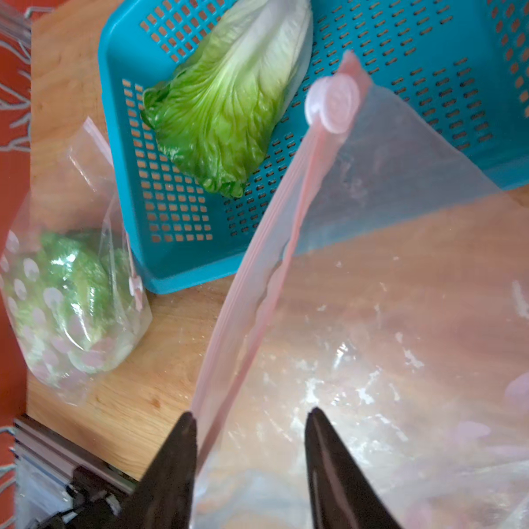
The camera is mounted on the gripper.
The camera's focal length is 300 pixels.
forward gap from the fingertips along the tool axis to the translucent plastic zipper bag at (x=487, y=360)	115 millimeters
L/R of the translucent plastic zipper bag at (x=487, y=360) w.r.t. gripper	Right
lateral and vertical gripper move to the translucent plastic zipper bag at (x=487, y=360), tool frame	184 millimeters right, 85 millimeters down
